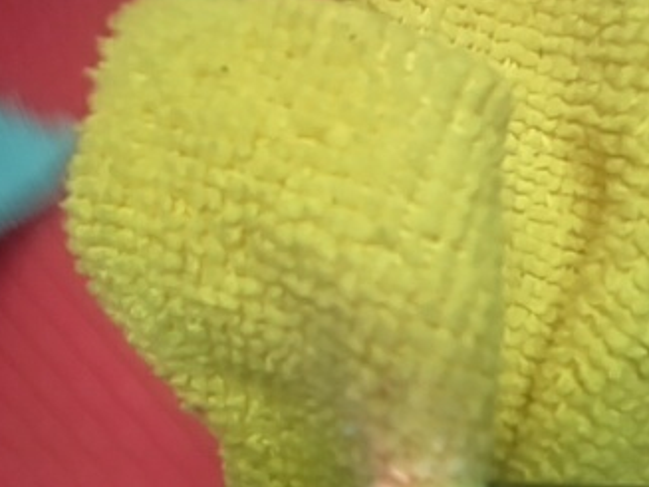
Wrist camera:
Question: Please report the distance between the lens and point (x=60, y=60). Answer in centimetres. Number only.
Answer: 17.9

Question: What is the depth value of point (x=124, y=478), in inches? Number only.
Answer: 6.5

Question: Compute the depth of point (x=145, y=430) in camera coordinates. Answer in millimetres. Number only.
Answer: 165

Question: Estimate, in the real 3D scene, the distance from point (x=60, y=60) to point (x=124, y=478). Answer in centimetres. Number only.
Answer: 10.8

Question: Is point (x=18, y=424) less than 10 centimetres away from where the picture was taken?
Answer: Nope.

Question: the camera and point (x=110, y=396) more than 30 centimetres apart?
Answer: Nope.

